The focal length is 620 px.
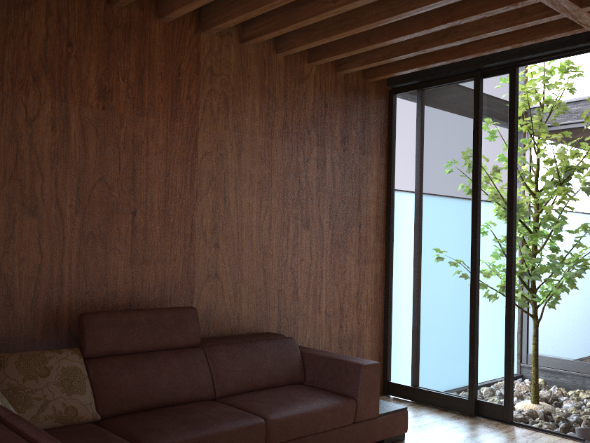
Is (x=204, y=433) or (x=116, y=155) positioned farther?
(x=116, y=155)

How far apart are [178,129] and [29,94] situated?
0.81 metres

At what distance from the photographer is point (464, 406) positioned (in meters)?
4.09

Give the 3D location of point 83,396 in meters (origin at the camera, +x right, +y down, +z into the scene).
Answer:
(-0.91, 0.75, 2.65)

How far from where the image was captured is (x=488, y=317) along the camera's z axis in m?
4.05

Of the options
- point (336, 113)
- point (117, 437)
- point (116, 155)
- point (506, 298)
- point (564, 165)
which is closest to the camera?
point (117, 437)

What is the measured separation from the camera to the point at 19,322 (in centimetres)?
286

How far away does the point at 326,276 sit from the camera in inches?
166

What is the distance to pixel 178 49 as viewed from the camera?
3.45 metres

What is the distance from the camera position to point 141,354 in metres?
2.98

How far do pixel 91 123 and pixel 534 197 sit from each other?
3.40 metres

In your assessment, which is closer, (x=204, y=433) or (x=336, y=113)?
(x=204, y=433)

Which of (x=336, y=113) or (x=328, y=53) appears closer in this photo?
(x=328, y=53)

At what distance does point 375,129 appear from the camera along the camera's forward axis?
15.0ft

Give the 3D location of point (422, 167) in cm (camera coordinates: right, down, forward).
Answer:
(91, -38, 443)

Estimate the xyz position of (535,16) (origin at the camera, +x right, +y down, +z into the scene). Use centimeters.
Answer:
(125, -107, 326)

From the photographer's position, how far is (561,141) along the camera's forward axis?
19.1 feet

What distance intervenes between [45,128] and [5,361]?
3.58 feet

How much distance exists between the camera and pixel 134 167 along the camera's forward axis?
10.7 feet

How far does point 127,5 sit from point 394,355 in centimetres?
295

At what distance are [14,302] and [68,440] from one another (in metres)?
0.78

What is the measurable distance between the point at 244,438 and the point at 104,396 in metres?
0.65

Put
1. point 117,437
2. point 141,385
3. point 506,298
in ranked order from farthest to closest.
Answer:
point 506,298
point 141,385
point 117,437
